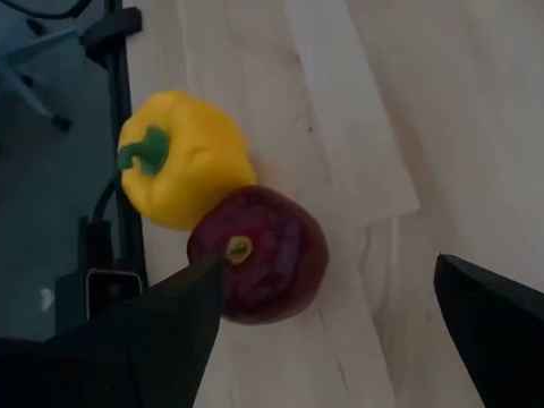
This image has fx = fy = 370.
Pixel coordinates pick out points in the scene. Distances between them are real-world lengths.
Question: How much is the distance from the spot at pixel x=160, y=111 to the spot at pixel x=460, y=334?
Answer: about 181 mm

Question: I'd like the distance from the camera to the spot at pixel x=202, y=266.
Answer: about 96 mm

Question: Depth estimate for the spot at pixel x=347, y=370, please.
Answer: about 207 mm

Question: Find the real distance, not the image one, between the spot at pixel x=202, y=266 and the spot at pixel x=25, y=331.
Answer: about 1605 mm

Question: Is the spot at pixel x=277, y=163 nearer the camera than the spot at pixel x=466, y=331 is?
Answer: no

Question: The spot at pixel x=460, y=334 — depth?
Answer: about 89 mm

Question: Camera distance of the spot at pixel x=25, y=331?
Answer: about 1374 mm

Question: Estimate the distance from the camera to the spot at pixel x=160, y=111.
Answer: about 207 mm

